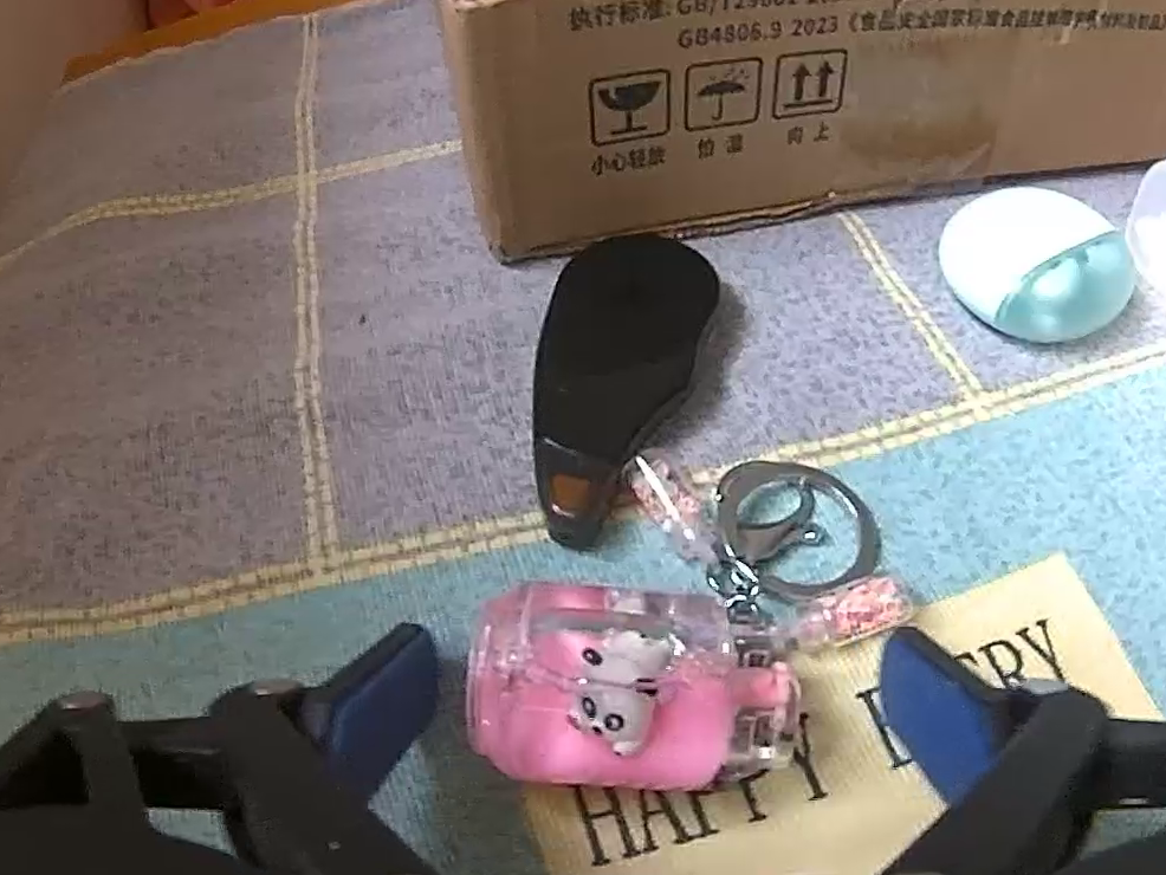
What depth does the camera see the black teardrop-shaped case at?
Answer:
0.199 meters.
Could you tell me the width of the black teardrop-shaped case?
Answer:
0.032 meters.
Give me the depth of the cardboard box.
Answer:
0.215 meters.
